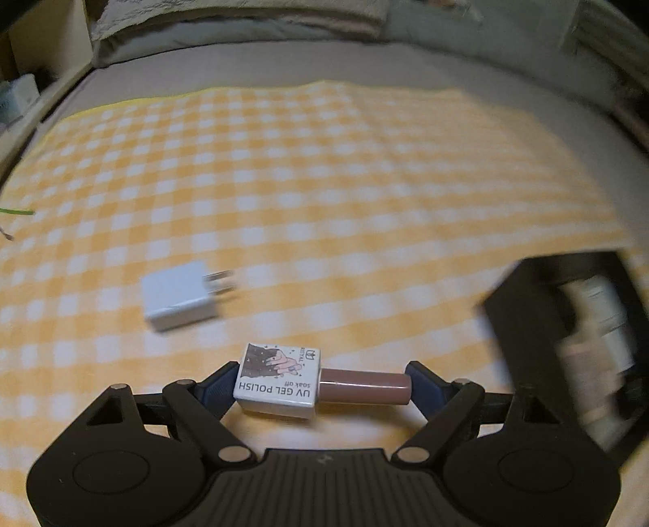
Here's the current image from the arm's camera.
Q1. Could you work out the distance between the UV gel polish bottle at (x=316, y=384) and pixel (x=239, y=175)?
A1. Roughly 21.1 centimeters in a straight line.

Q2. hey which is further back, the UV gel polish bottle at (x=316, y=384) or the white plug charger at (x=180, y=295)
A2. The white plug charger is further away.

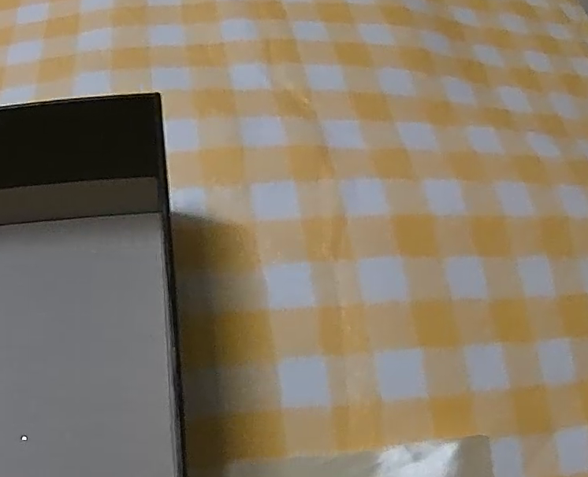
Q3. Could you work out the distance between pixel (x=480, y=395) and pixel (x=23, y=235)?
A3. Roughly 19.8 centimeters in a straight line.

Q4. hey which is further back, pixel (x=241, y=264) or pixel (x=80, y=48)
A4. Pixel (x=80, y=48) is further away.

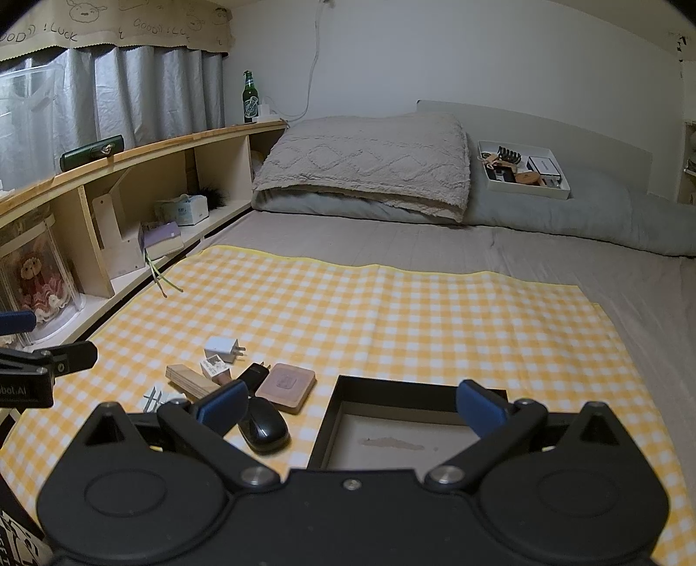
Q5. Could you work out the distance between pixel (x=198, y=520) and the empty black box at (x=391, y=430)?
A5. Roughly 36.5 centimeters in a straight line.

Q6. hey which is further back, the empty black box at (x=391, y=430) or pixel (x=612, y=264)
A6. Pixel (x=612, y=264) is further away.

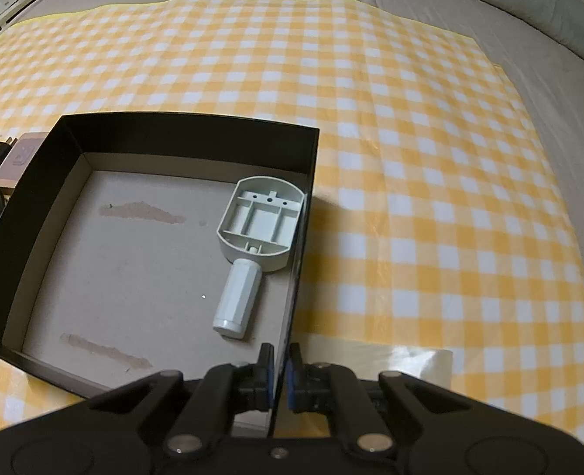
Q7. Could you work out the distance between pixel (x=325, y=314) and the black box at (x=36, y=211)?
A7. Roughly 22.2 centimeters in a straight line.

Q8. hey which is further back, pixel (x=345, y=392) or the black box at (x=36, y=211)
A8. The black box at (x=36, y=211) is further away.

